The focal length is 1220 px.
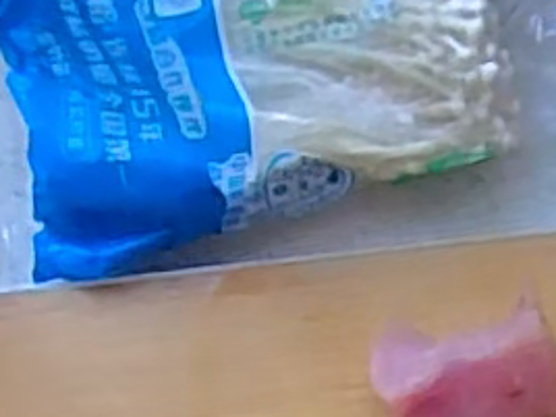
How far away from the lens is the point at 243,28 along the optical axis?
0.394 meters

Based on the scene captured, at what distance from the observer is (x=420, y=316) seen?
0.392m

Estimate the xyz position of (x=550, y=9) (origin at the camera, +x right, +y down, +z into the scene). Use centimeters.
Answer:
(9.2, -6.7, 40.5)

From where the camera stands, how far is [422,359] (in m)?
0.371

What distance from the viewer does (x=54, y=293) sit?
402mm

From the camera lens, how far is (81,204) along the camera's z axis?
385 millimetres

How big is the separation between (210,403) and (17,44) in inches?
5.10

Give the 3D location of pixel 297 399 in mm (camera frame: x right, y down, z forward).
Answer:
(6, 61, 389)

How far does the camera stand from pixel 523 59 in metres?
0.415

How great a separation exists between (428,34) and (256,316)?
0.108 m

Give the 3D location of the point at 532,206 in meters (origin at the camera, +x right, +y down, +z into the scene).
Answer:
(0.087, -0.001, 0.415)

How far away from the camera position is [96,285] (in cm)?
40.2

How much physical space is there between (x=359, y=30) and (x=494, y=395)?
0.125 m

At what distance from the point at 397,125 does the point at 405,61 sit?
2.4 centimetres

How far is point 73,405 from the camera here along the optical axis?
39.4cm

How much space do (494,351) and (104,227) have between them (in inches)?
5.03

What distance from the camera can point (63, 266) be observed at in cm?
39.9

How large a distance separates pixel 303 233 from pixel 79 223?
0.076m
